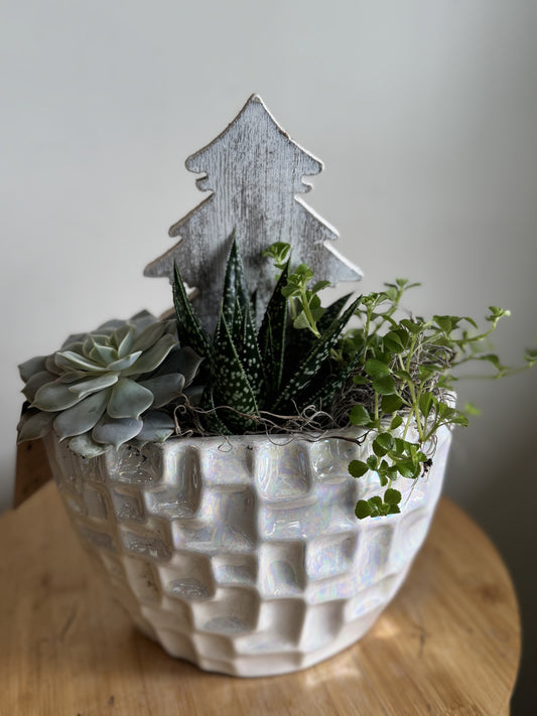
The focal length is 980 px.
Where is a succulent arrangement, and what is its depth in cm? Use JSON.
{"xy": [264, 374], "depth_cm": 48.2}
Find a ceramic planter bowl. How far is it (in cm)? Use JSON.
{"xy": [244, 544], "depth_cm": 45.7}
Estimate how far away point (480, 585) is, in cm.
59.8
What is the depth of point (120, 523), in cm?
47.0
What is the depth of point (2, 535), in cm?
65.1
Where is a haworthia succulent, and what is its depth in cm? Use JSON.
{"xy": [274, 335], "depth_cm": 49.3}
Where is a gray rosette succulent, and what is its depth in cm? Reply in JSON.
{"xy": [108, 386], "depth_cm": 45.7}
